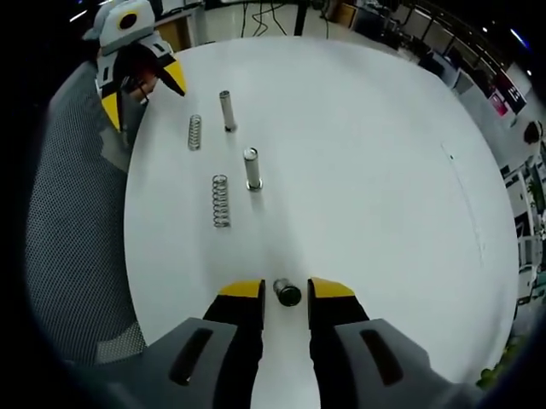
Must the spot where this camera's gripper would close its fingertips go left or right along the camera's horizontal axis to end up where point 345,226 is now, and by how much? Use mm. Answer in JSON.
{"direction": "right", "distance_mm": 67}

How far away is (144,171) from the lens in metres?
0.19

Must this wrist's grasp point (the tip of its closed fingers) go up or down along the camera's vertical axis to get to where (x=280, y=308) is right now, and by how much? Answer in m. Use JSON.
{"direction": "down", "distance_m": 0.037}

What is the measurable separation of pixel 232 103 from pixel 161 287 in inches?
10.33

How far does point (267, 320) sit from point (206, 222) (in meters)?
0.11

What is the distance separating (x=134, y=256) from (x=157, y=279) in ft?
0.14

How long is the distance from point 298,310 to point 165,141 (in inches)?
10.56

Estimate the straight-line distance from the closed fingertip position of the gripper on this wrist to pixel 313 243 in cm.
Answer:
6.1

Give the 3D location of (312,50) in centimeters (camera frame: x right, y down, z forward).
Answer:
(8.7, -39.6, 33.8)

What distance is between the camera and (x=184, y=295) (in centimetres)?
14.6

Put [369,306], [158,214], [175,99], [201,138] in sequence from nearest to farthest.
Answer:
[369,306] → [158,214] → [201,138] → [175,99]

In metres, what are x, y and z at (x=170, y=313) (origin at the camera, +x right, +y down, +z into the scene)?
(-0.113, 0.114, 0.136)

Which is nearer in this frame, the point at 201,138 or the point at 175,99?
the point at 201,138

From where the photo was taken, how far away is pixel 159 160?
0.648 ft

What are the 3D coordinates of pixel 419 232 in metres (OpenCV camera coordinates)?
(0.189, 0.039, 0.188)

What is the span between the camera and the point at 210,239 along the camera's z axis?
0.551ft

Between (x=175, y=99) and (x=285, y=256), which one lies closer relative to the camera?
(x=285, y=256)

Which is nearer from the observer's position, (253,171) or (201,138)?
(253,171)

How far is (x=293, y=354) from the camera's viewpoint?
13.2 cm

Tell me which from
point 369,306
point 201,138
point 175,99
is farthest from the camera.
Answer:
point 175,99

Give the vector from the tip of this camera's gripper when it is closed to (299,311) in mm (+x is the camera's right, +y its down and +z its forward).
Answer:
(15, 41, 23)

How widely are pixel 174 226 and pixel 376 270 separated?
224 millimetres

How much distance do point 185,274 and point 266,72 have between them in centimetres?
34.8

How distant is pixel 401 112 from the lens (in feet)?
0.91

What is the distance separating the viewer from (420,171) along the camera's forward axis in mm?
225

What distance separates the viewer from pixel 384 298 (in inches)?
6.13

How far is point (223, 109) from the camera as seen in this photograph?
0.18 meters
